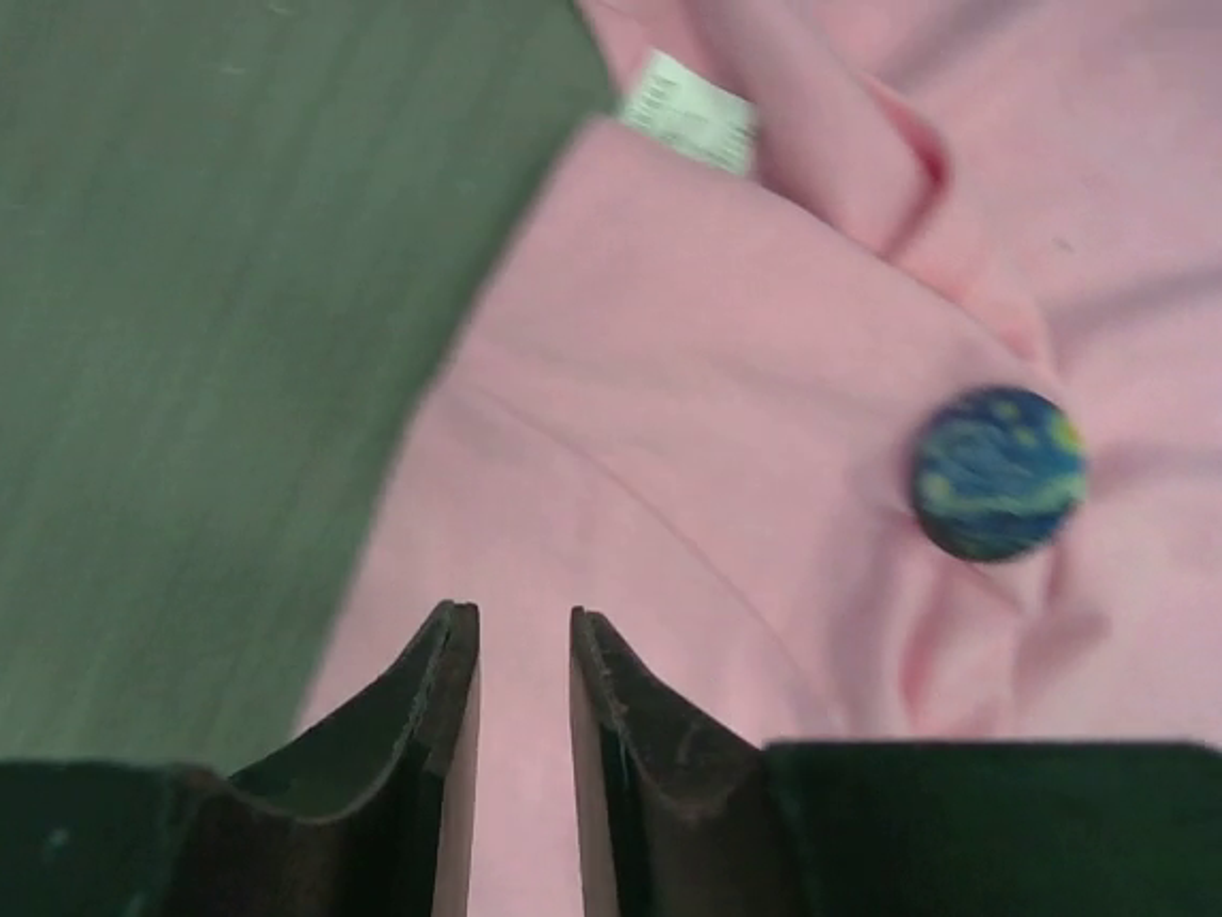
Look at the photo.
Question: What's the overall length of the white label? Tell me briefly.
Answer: In the real world, the longest dimension of the white label is about 3.5 centimetres.

